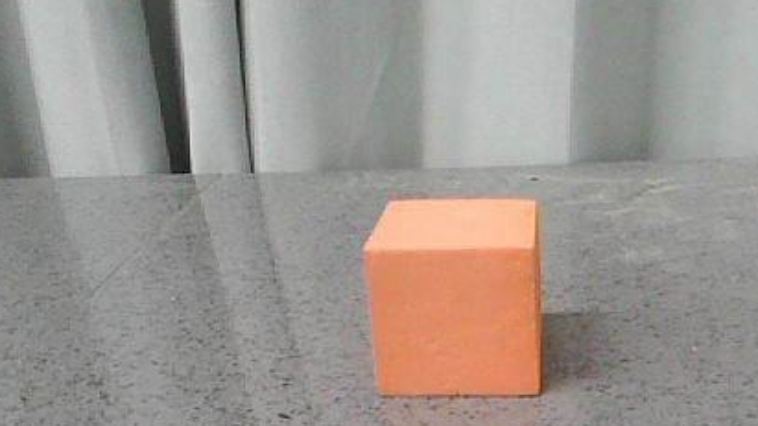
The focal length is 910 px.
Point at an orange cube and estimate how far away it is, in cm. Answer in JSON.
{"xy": [450, 264], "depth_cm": 31.8}
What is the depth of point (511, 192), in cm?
59.2
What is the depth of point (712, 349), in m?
0.37
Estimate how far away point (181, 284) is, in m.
0.46
